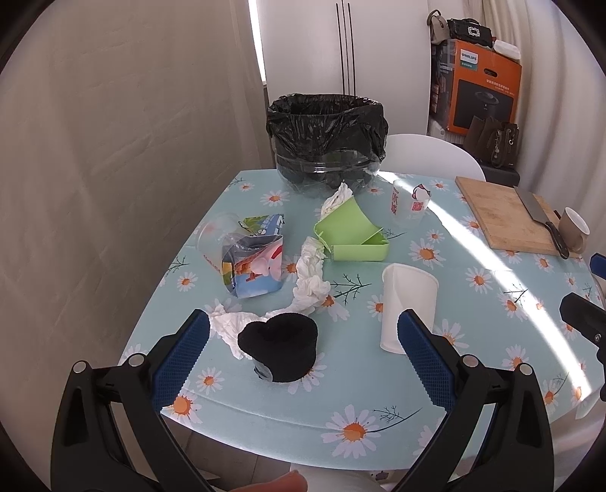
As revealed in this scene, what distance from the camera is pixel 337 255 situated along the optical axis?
318mm

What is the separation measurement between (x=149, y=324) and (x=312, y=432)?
0.28 metres

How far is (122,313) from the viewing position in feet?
1.45

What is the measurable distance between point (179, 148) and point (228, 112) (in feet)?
1.20

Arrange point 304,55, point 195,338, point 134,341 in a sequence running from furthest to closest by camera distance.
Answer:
point 304,55
point 134,341
point 195,338

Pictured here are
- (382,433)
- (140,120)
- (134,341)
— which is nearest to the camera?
(382,433)

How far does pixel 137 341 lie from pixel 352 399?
313 mm

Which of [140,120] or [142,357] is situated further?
[140,120]

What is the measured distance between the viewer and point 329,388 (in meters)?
0.22

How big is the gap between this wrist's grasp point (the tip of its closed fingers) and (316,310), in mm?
174

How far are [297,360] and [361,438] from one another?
115 millimetres

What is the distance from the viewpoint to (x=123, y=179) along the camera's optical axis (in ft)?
1.40

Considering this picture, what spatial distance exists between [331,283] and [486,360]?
0.25 meters

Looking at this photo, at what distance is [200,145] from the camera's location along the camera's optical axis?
0.72 m

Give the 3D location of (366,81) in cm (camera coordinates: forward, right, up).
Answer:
(106.5, 36.3, 94.6)

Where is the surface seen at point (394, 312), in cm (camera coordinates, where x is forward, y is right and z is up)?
(22.6, 9.7, -7.0)

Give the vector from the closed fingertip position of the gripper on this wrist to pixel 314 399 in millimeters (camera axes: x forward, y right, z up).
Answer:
(83, 12, -132)

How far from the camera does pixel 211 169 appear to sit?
81.6cm

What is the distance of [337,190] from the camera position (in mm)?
442

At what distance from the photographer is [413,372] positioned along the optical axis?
0.715 feet

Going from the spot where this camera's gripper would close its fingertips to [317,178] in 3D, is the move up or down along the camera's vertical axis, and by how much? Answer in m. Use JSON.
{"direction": "up", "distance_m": 0.162}

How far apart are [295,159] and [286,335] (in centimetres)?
31.4

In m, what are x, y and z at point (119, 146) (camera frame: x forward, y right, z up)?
(0.391, -0.440, 0.238)

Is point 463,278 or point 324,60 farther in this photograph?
point 324,60

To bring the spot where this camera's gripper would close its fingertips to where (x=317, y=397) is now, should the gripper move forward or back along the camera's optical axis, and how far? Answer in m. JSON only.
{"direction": "forward", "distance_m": 0.084}

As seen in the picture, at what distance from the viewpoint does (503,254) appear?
12.58 inches

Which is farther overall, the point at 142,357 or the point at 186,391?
the point at 186,391
